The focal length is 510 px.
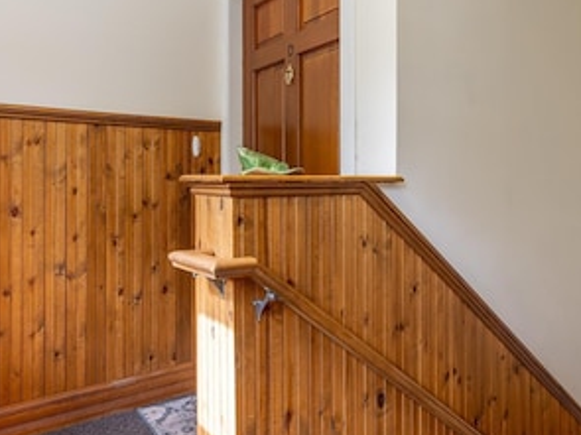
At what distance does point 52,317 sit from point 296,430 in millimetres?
1304

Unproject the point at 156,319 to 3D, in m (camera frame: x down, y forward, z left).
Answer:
(0.48, 2.47, 0.62)

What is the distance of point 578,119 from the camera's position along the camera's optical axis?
232 cm

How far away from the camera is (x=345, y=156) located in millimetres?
1830

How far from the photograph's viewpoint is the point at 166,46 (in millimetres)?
2498

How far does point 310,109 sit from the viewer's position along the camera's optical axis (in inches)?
87.1

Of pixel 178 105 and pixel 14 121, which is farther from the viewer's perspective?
pixel 178 105

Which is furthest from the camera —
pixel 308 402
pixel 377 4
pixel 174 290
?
pixel 174 290

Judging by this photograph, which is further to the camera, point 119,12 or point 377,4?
point 119,12

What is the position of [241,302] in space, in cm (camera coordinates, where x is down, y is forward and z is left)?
(21, 131, 12)

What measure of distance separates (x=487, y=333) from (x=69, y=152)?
6.13 ft

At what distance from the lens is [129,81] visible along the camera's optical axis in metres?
2.39

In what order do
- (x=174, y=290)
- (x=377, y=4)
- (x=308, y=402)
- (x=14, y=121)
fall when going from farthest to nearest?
(x=174, y=290)
(x=14, y=121)
(x=377, y=4)
(x=308, y=402)

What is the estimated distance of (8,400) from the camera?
2155 mm

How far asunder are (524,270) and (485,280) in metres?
0.28

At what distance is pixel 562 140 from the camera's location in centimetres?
224

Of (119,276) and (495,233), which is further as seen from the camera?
(119,276)

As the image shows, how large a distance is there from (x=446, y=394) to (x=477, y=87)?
113 centimetres

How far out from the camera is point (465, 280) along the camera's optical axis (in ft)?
6.10

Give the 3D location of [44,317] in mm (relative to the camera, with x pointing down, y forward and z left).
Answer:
(409, 2203, 1013)

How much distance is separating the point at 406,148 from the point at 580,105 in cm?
125

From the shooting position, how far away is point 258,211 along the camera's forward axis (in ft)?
4.39

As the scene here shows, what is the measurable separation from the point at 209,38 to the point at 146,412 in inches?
72.5
